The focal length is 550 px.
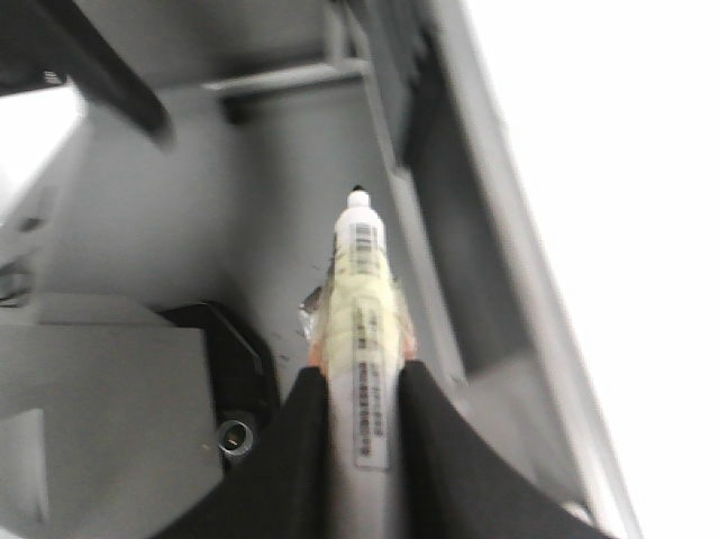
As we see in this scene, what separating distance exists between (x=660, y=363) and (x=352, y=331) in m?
0.18

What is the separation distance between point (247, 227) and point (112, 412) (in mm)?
621

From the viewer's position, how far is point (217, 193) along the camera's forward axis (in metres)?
1.22

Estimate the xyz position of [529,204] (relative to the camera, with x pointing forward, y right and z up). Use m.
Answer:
(0.288, 0.086, 0.028)

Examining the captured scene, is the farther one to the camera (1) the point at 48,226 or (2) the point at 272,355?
(2) the point at 272,355

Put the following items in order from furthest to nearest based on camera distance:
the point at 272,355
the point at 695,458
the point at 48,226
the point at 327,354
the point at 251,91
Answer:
1. the point at 251,91
2. the point at 272,355
3. the point at 48,226
4. the point at 695,458
5. the point at 327,354

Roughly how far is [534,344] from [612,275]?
55 mm

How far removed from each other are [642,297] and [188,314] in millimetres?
879

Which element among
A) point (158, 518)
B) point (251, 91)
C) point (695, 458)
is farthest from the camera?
point (251, 91)

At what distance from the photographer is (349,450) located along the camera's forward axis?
0.299ft

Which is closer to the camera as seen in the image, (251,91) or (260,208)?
(260,208)

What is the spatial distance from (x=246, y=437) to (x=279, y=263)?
405 mm

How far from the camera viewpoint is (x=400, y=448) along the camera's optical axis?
0.315 feet

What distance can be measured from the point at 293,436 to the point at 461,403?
603 mm

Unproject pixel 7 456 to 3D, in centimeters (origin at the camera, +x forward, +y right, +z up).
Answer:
(47.5, -30.6, -17.1)

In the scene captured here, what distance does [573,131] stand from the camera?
268mm

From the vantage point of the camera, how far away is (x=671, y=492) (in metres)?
0.23

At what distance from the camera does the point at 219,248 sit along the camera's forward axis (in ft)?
3.88

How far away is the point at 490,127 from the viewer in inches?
12.01

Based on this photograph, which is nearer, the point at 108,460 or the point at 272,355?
the point at 108,460

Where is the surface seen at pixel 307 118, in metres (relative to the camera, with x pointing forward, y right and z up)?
(1.290, -0.133, 0.327)

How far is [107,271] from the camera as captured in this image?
1160mm

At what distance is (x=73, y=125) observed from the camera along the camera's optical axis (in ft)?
1.42
